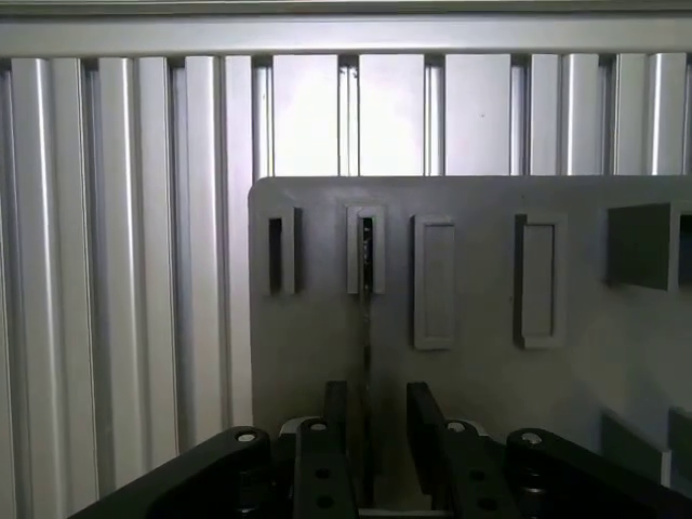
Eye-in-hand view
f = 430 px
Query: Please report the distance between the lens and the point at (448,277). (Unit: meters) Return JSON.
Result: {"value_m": 0.183}
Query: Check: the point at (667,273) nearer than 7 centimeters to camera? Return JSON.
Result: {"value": false}
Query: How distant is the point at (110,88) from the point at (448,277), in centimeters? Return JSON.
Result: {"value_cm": 17.6}
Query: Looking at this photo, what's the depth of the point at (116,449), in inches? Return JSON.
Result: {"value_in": 8.0}
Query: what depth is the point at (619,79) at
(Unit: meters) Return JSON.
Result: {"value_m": 0.195}
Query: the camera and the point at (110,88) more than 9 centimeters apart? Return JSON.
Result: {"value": true}
